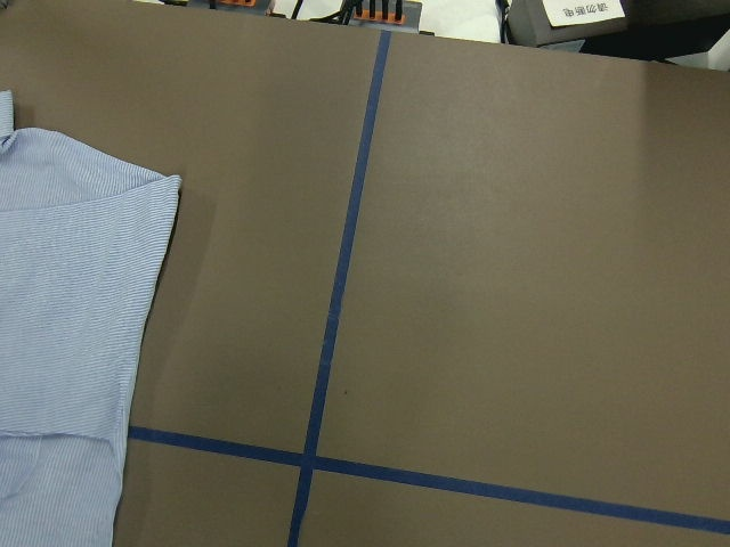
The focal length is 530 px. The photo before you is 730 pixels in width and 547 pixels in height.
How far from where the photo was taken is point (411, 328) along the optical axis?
0.441 m

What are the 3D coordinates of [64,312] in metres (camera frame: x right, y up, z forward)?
(-0.257, -0.035, 0.448)

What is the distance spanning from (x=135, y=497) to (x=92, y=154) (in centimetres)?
30.2

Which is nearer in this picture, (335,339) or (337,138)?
(335,339)

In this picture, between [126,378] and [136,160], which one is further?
[136,160]

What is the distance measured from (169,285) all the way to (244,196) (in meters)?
0.101

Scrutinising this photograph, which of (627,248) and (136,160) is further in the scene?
(136,160)

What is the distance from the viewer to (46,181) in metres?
0.480

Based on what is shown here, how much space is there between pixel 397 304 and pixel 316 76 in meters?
0.231

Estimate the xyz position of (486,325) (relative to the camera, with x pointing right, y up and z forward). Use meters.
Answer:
(0.100, -0.045, 0.441)

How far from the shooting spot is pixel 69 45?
51.2 centimetres

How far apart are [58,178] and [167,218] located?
0.117m

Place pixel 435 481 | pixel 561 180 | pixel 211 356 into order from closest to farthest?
pixel 435 481 → pixel 211 356 → pixel 561 180

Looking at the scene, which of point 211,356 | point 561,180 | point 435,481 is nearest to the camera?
point 435,481

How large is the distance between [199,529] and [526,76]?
481 millimetres

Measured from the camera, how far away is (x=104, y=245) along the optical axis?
1.516ft

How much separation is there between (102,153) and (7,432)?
0.250m

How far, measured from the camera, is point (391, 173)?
474 millimetres

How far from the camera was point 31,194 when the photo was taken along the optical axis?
479 mm

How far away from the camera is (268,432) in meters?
0.423

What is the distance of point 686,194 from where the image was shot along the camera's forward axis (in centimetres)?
46.5

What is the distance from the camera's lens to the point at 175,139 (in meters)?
0.487

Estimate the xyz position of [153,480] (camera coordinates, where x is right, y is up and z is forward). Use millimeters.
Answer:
(-168, -165, 416)
